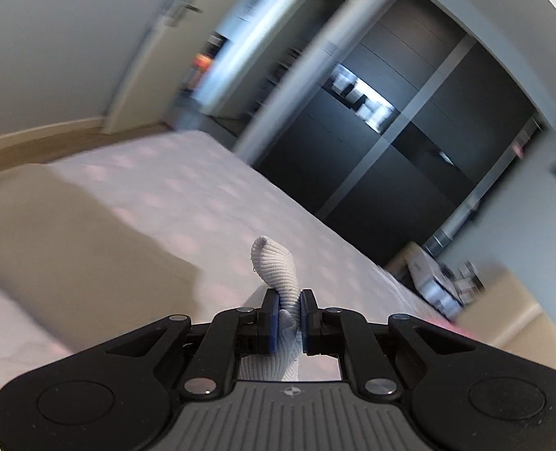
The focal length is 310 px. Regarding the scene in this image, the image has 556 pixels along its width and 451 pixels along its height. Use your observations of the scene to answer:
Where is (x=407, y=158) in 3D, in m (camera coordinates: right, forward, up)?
(0.979, 2.157, 0.514)

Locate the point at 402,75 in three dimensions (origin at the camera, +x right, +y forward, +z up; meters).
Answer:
(0.905, 1.939, 1.110)

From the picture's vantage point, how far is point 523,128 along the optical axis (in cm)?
185.9

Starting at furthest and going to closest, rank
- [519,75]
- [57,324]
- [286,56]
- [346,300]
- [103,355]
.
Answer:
[286,56], [519,75], [346,300], [57,324], [103,355]

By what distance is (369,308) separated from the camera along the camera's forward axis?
3.723 feet

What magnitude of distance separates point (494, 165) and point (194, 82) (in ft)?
10.52

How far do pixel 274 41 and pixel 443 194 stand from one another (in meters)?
2.50

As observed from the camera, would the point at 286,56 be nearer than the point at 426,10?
No

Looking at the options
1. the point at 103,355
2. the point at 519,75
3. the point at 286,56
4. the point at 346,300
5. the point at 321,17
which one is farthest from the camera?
the point at 286,56

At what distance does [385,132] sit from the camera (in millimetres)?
2121

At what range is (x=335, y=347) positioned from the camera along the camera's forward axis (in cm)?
9.9

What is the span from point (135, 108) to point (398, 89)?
1.87m

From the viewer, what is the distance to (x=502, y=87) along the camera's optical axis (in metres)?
1.78

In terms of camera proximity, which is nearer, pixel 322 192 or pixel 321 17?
pixel 322 192

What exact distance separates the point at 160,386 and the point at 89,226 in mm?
521

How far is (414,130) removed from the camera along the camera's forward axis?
6.791 ft

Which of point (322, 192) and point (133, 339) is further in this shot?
point (322, 192)

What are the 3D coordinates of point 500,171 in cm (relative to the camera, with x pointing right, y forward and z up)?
(184.1, 204.1, 44.9)

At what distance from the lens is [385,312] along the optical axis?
3.916 feet

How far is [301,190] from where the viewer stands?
7.837ft

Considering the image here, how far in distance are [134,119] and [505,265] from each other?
2.75 m

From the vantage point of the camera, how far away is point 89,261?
1.403 ft

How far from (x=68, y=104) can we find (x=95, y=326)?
148.1cm
